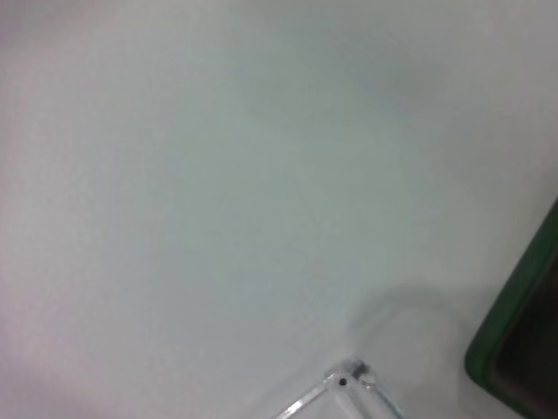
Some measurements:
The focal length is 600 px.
Input: What is the distance between the camera and the spot at pixel <123, 84>?
Output: ~21.2 cm
Input: Range to the spot at pixel <32, 186>?
Output: ~20.7 cm
Input: Report the depth value at the spot at pixel <524, 230>.
Output: ~22.9 cm
Input: Let me know the depth of the spot at pixel <222, 345>.
Output: ~21.2 cm
